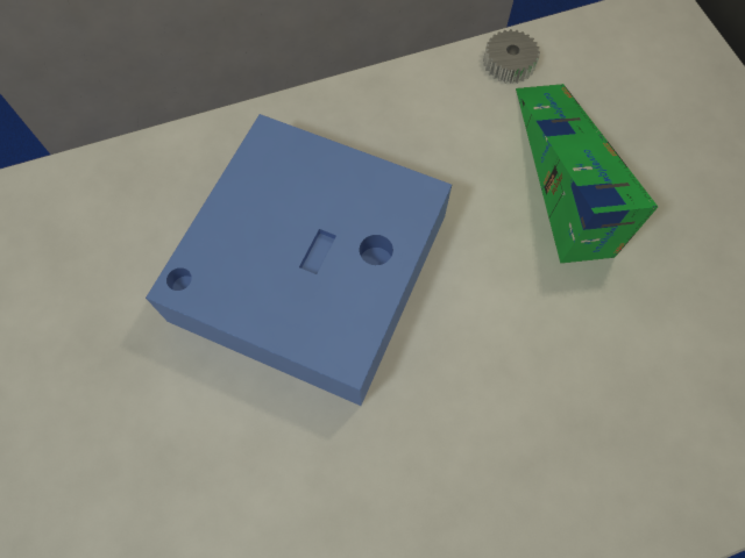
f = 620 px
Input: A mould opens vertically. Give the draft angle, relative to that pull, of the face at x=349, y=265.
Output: 90 degrees
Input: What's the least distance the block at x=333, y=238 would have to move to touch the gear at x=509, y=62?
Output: 17 cm
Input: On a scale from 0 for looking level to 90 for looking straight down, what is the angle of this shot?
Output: 67 degrees
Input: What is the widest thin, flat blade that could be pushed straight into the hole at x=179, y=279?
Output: 2 cm
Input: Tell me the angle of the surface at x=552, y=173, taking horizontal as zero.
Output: 90 degrees
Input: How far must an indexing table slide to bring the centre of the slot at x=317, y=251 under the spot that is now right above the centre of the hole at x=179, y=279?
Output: 11 cm
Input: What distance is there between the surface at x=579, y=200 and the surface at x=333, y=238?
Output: 20 cm
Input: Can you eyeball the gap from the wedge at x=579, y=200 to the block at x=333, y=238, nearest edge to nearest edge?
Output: 10 cm
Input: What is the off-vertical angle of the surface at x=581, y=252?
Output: 0 degrees
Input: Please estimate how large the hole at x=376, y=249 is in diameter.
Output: 3 cm
